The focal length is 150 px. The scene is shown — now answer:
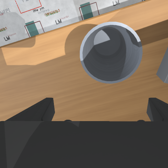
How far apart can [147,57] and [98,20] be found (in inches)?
3.87

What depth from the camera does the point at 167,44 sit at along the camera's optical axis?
9.22 inches

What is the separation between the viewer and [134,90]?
272 millimetres

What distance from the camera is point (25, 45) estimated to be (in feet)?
0.84

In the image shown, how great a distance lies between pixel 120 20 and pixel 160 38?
0.07m

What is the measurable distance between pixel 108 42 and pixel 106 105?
4.69 inches

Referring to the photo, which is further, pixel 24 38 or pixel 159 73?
pixel 24 38

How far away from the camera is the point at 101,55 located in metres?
0.24

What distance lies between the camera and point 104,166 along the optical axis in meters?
0.04

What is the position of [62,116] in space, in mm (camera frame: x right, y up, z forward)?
(-43, -65, 309)

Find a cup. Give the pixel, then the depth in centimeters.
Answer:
(111,52), 24.4 centimeters

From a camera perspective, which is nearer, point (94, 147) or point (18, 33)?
point (94, 147)

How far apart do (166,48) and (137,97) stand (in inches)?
3.80

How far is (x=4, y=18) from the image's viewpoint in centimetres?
83.3

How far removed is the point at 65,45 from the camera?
25.0 centimetres

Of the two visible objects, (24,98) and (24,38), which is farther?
(24,38)

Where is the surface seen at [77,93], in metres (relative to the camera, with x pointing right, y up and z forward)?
(-0.012, -0.017, 0.285)

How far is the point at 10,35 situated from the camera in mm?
868
